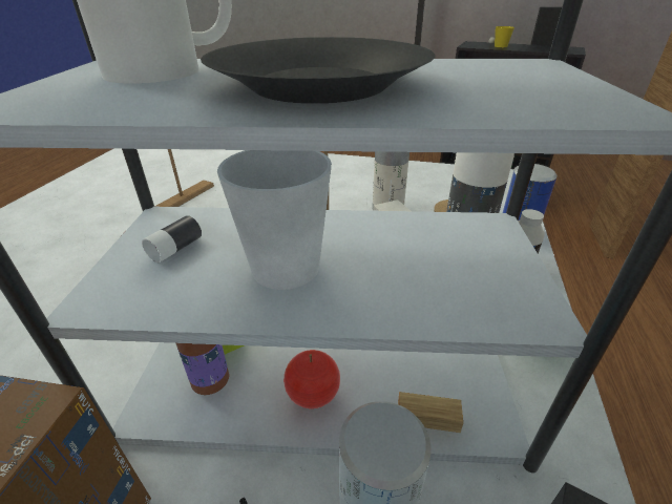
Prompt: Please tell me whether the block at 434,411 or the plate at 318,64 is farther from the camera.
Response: That would be the block.

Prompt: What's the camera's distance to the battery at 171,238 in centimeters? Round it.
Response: I'd estimate 37 cm.

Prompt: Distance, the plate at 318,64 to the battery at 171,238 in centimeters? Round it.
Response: Around 20 cm, point to point.

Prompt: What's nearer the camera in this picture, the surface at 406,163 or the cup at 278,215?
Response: I'd say the cup at 278,215.

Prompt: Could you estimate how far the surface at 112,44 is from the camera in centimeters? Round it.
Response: Roughly 28 cm.

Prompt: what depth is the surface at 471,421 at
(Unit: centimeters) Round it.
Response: The camera is 41 cm from the surface at 471,421.

